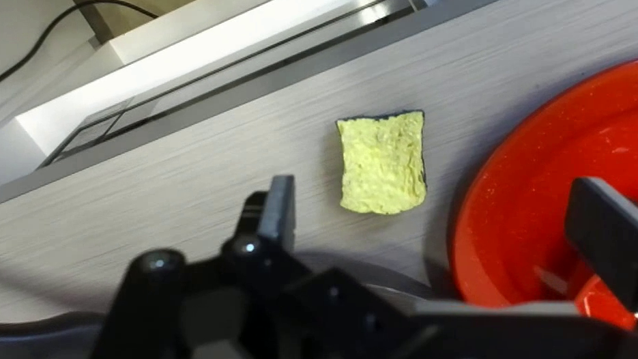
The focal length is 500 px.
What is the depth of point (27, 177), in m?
0.353
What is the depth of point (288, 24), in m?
0.773
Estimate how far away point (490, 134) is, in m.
0.316
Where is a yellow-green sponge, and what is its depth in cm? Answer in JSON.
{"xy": [383, 166], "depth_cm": 31.0}
